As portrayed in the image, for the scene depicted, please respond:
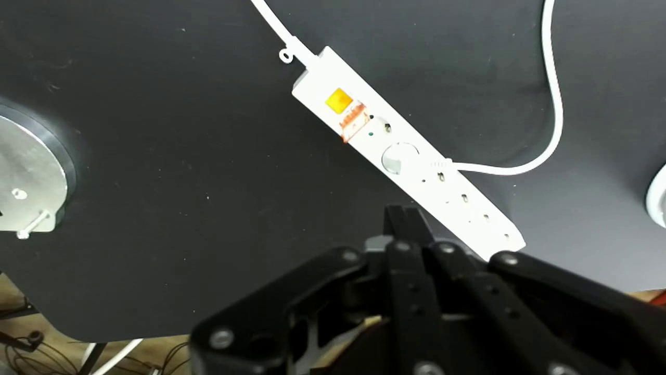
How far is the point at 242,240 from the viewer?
1.689 ft

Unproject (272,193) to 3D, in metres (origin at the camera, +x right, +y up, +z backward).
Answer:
(-0.078, -0.005, -0.471)

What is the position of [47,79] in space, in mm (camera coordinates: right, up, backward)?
(-299, 115, -398)

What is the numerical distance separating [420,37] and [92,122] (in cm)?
36.2

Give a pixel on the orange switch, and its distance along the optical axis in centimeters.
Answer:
(338, 100), 36.5 centimeters

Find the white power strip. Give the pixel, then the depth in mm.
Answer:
(442, 198), 433 mm

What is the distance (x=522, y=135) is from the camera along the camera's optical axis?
0.418 meters

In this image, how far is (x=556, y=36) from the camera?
361 millimetres

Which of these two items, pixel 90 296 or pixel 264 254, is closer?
pixel 264 254

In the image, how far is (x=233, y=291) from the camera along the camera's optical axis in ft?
1.876

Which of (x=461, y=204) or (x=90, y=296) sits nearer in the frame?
(x=461, y=204)

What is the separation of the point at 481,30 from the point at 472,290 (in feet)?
1.088

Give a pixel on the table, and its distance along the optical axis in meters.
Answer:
(583, 219), 0.481 meters

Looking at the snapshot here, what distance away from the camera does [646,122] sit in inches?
16.00

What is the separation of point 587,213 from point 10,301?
2172mm

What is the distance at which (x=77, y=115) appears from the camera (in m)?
0.420

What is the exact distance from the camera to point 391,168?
40.1 cm

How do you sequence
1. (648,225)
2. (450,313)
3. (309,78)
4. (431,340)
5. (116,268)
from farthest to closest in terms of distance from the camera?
(116,268) > (648,225) > (309,78) > (450,313) > (431,340)

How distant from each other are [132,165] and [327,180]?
23.1cm

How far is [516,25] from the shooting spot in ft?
1.169
